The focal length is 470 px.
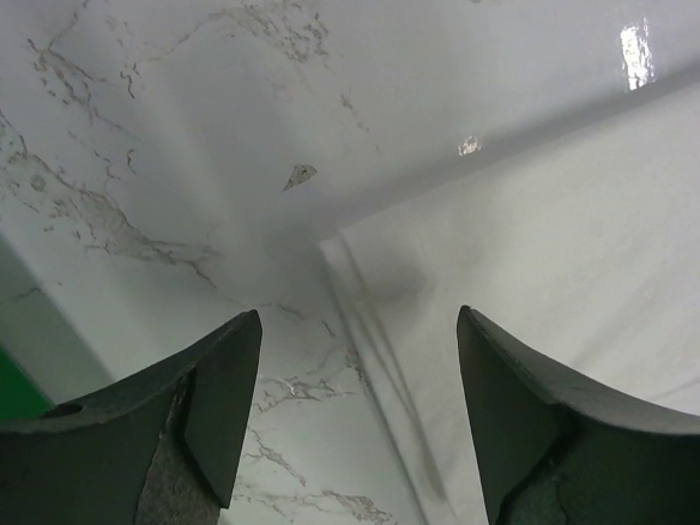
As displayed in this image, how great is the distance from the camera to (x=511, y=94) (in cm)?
15.2

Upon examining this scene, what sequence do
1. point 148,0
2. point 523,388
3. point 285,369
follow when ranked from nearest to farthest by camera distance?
point 523,388
point 148,0
point 285,369

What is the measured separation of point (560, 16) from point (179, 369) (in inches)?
5.95

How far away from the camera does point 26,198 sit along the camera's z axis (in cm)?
14.3

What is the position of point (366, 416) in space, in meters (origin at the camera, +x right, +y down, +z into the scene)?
(0.006, 0.061, 0.185)

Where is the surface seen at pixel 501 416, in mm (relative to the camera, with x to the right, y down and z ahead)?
(34, 34, 104)

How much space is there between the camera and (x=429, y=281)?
170 mm

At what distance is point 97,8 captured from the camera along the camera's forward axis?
129mm

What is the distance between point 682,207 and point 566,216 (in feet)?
0.159

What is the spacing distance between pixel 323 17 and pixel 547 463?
12.8 cm

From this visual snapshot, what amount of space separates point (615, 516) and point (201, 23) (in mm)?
147

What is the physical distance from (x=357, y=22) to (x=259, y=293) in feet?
0.301

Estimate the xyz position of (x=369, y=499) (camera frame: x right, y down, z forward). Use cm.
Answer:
(0.8, 10.1, 20.0)

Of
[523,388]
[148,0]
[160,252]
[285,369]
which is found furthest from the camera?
[285,369]

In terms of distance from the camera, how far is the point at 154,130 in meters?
0.141

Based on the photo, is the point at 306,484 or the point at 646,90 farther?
the point at 306,484

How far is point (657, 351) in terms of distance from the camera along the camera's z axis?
7.67 inches

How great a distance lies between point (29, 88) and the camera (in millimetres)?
133

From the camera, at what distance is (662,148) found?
16.5cm

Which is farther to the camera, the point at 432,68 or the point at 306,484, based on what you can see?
the point at 306,484

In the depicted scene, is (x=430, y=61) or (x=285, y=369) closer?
(x=430, y=61)

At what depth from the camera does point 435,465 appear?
0.652 ft

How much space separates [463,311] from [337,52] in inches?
3.59
